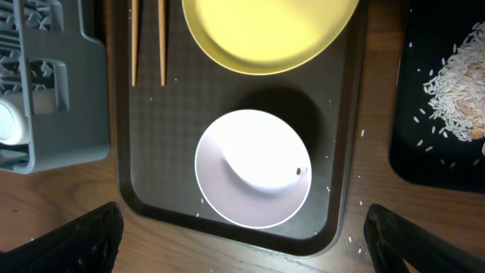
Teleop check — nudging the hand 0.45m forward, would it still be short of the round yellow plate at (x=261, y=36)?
no
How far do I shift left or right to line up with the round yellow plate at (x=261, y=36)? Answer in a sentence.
For the fingers to line up with the round yellow plate at (x=261, y=36), the hand should shift 2cm to the right.
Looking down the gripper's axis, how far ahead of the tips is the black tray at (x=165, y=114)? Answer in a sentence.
Measured along the approach axis, the fingertips are short of the black tray at (x=165, y=114) by 23cm.
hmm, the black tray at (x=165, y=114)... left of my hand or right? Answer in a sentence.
The lateral correction needed for the black tray at (x=165, y=114) is to the left.
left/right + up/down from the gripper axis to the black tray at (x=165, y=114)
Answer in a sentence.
To line the gripper up with the black tray at (x=165, y=114) in its own frame, it should move 10cm to the left and 4cm down.
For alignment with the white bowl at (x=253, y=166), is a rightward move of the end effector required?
yes
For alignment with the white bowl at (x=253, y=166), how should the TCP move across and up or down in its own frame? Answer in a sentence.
The in-plane displacement from the gripper axis to the white bowl at (x=253, y=166) amounts to 1cm to the right and 8cm down.
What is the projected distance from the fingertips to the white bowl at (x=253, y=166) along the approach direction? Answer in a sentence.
Depth-wise, along the approach, the white bowl at (x=253, y=166) lies in front of the fingers by 17cm.
